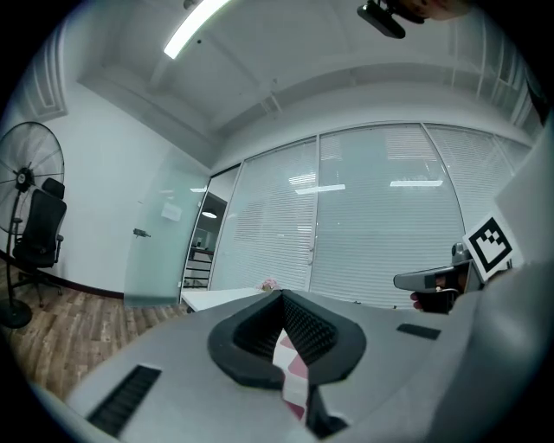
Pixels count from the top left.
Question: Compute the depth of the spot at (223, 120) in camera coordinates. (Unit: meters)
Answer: About 2.032 m from the camera.

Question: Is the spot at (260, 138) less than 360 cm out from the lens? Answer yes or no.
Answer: Yes.

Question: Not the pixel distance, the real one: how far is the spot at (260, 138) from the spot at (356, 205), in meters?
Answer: I'd say 1.636 m.

